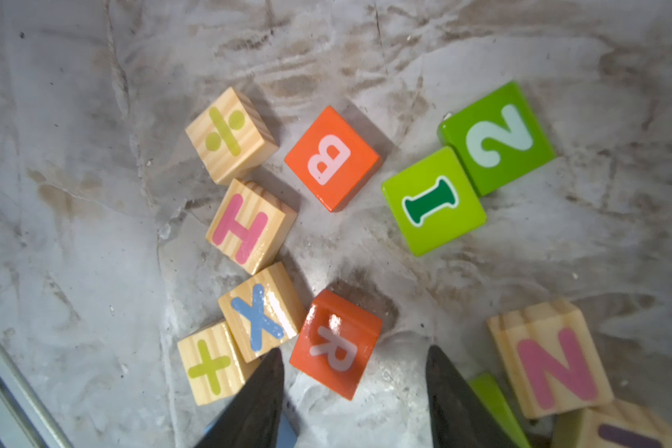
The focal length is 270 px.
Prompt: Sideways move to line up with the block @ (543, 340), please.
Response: The left/right gap between the gripper fingers and the block @ (543, 340) measures 6.5 cm right.

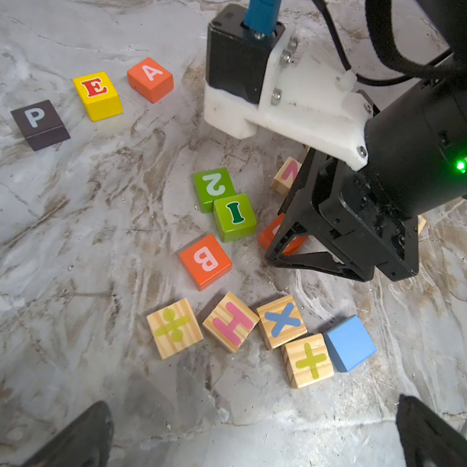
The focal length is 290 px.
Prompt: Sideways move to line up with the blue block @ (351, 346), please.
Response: The left/right gap between the gripper fingers and the blue block @ (351, 346) measures 7.0 cm right.

